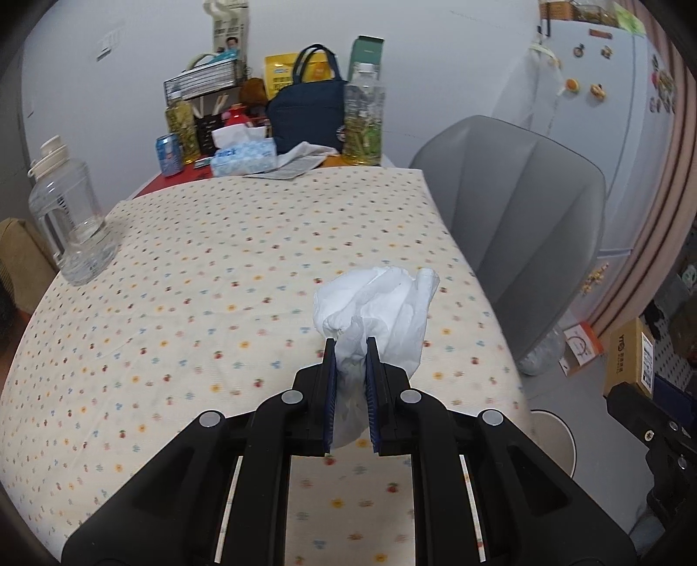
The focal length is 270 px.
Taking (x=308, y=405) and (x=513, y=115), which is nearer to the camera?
(x=308, y=405)

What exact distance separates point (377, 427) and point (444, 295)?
0.709 feet

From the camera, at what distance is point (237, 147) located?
0.477 m

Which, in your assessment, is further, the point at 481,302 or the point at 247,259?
the point at 247,259

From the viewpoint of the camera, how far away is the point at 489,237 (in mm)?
553

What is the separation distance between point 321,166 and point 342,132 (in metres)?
0.113

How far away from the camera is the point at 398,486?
0.134 metres

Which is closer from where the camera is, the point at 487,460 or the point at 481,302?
the point at 487,460

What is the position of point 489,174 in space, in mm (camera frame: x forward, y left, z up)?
(517, -323, 238)

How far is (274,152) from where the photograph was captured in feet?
1.597

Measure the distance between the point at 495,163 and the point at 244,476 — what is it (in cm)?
65.6

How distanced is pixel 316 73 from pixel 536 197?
641mm

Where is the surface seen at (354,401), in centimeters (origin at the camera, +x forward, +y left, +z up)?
(11.7, -0.3, -5.8)

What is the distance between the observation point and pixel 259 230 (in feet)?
1.141

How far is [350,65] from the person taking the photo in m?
0.675

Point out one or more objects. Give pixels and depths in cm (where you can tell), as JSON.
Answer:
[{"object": "navy bag", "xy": [309, 113], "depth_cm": 53.1}, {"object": "blue tissue pack", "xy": [244, 157], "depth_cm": 47.4}, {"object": "round white bin", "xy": [558, 440]}, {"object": "grey chair", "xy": [523, 227], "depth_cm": 46.9}, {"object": "crumpled white tissue", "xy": [375, 305], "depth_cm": 13.6}, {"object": "clear water jug", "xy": [70, 213]}]

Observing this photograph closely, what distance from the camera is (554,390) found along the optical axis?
0.852 metres

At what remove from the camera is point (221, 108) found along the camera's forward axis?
24.88 inches
